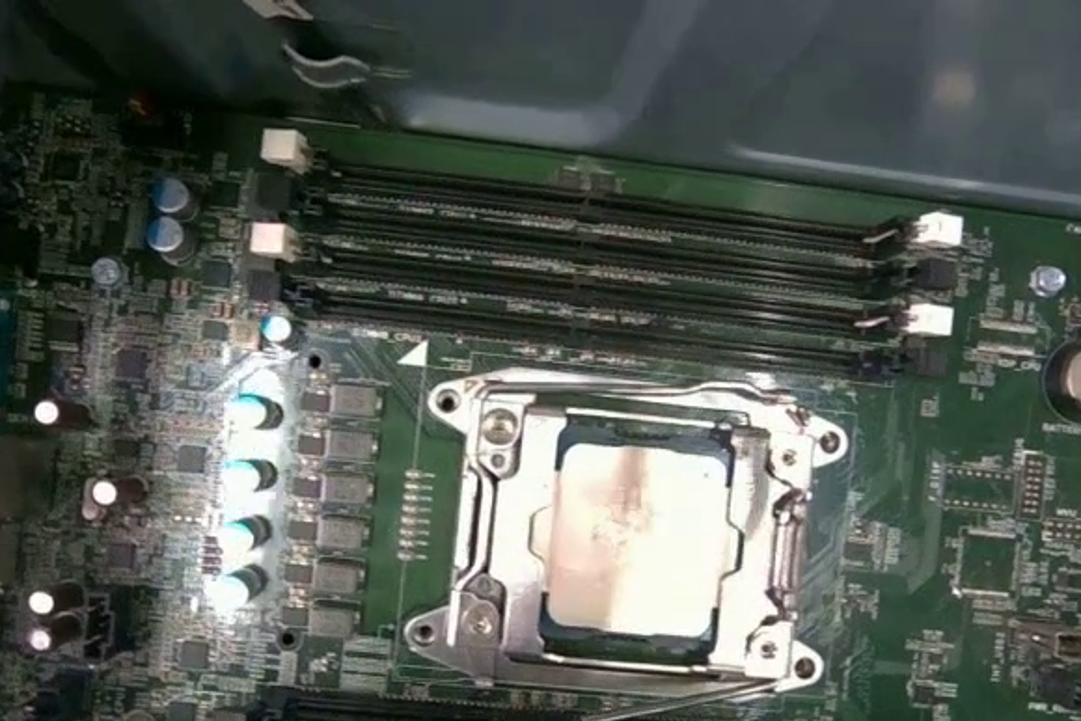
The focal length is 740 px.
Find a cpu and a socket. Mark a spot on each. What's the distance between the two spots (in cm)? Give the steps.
Cpu: pixel (627, 537), depth ~ 17.3 cm
Socket: pixel (476, 429), depth ~ 17.5 cm
Offset across the image ~ 4.4 cm
Depth offset = 17.5 - 17.3 = 0.2 cm
Distance = sqrt(offset across the image**2 + depth offset**2) = sqrt(4.4**2 + 0.2**2) = 4.4 cm
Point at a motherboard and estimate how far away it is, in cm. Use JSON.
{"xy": [84, 224], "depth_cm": 17.3}
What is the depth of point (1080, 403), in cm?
18.1
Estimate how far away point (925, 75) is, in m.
0.134
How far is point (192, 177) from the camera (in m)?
0.175
